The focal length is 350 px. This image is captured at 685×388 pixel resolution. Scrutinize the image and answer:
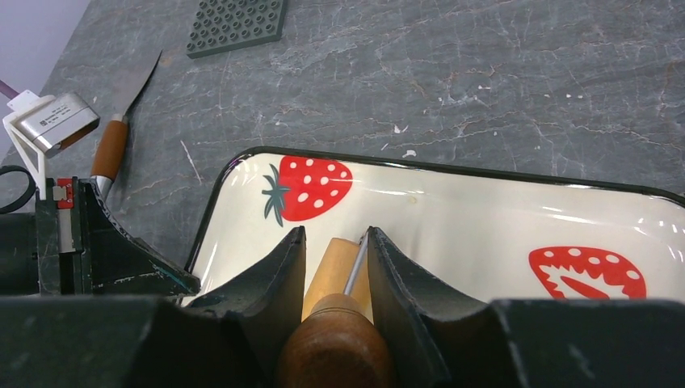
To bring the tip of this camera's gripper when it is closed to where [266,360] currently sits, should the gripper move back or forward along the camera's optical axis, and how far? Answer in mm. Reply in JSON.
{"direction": "back", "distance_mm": 86}

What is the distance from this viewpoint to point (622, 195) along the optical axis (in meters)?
0.20

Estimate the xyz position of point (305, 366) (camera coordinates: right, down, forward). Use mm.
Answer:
(-8, 38, 77)

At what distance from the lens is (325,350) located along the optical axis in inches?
3.05

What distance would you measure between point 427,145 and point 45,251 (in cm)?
27.1

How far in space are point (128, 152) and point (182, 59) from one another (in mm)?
132

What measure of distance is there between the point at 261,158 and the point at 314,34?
0.488 feet

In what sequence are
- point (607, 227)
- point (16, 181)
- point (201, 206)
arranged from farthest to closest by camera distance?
1. point (16, 181)
2. point (201, 206)
3. point (607, 227)

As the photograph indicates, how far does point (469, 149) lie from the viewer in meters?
0.26

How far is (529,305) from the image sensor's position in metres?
0.03

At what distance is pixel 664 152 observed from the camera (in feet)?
0.71

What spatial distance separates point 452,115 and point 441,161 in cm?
4.0

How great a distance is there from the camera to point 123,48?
0.49 metres

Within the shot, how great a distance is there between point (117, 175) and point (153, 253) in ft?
0.61

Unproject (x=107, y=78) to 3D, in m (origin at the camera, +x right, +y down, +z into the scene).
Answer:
(-0.326, -0.163, 0.482)

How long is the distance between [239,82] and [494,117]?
0.864 feet

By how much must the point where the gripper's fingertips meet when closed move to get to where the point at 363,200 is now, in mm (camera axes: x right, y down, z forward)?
(19, -13, 127)

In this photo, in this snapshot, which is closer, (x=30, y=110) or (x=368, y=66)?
(x=30, y=110)

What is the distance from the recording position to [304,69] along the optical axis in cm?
35.1

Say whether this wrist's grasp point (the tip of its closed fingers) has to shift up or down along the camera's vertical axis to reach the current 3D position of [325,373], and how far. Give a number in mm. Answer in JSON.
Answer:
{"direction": "down", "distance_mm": 22}

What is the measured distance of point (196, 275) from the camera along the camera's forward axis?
30.5 cm

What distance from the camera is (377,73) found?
31.7 cm

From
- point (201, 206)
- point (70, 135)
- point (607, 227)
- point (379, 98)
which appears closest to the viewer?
point (607, 227)

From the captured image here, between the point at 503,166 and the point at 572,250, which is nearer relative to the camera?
the point at 572,250

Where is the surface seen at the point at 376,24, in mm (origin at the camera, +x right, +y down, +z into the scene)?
(34, -165, 336)

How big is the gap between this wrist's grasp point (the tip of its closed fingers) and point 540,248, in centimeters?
14.8
